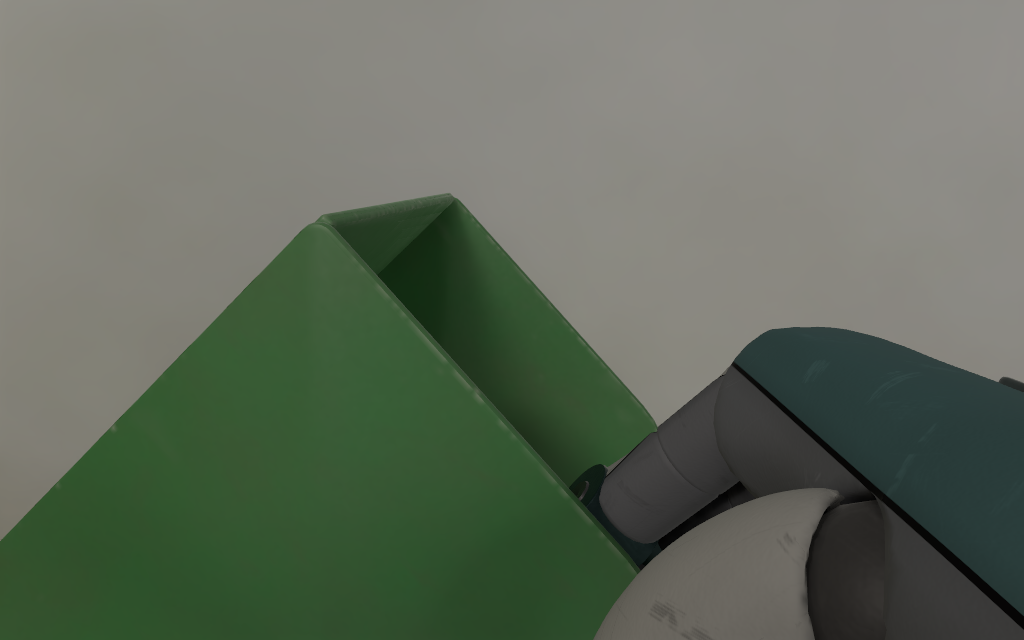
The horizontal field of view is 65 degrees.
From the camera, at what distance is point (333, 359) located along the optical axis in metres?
0.149

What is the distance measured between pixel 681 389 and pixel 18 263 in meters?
0.294

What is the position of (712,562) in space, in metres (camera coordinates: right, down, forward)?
(0.021, 0.026, 0.085)

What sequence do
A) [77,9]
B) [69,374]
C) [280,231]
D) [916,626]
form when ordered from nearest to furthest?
1. [916,626]
2. [77,9]
3. [280,231]
4. [69,374]

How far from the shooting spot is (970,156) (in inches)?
13.22

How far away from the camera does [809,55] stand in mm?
309

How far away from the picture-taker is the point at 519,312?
0.236 m

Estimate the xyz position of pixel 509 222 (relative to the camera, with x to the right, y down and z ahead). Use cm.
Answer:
(-0.1, -4.1, 33.3)

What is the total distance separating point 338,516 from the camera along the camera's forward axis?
0.512ft

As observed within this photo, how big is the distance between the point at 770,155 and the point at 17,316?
321 millimetres

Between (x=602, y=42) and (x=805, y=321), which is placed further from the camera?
(x=805, y=321)

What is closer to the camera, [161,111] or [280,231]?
[161,111]

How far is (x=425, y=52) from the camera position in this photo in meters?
0.297

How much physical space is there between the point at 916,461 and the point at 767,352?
0.150 feet

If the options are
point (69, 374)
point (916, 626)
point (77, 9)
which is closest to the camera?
point (916, 626)

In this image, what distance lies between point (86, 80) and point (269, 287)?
198 millimetres

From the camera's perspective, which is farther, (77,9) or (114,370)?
(114,370)

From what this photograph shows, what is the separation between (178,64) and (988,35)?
12.17 inches

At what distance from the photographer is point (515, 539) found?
15.0 centimetres

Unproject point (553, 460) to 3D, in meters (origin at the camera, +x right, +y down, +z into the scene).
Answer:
(0.013, 0.043, 0.243)

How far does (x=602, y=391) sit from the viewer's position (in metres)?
0.236

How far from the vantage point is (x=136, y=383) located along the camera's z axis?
1.169 ft

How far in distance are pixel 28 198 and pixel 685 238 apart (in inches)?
10.46
